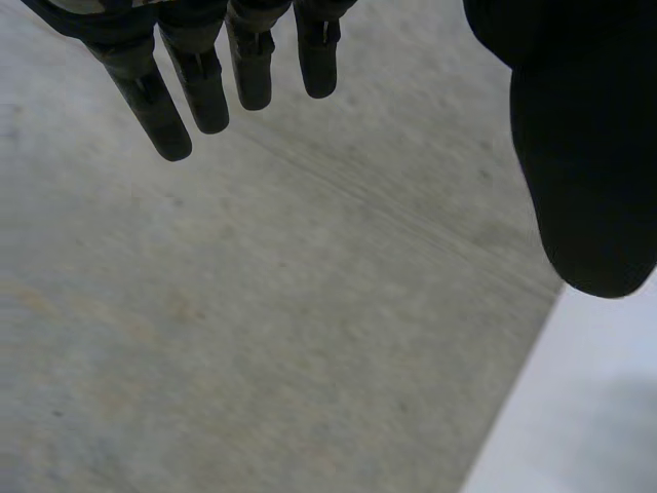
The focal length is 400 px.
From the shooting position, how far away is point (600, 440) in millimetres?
287

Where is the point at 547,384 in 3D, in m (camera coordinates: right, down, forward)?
(0.218, 0.135, 0.400)

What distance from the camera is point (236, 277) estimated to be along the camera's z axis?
0.527 meters

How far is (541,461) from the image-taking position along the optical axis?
343mm

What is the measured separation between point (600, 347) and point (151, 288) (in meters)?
0.507

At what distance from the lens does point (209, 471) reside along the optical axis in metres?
0.486

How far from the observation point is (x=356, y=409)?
0.486m

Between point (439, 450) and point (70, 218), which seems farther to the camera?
point (70, 218)

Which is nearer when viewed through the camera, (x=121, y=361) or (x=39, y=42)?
(x=121, y=361)

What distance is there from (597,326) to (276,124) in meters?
0.448

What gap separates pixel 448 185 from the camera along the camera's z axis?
1.733ft

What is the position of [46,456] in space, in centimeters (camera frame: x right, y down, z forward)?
(-35.6, 26.0, 50.3)

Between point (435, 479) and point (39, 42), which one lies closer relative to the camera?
point (435, 479)

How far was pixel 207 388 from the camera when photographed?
50.4 cm

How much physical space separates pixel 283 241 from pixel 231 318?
12.0 cm

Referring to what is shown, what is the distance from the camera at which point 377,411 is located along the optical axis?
48.4cm

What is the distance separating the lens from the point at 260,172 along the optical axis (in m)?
0.551

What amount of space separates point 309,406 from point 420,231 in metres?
0.259

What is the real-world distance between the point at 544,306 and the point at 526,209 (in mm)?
125

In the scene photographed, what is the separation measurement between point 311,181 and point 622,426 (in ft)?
1.348

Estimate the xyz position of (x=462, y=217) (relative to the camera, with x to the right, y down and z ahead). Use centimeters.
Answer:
(17.1, -4.2, 51.9)
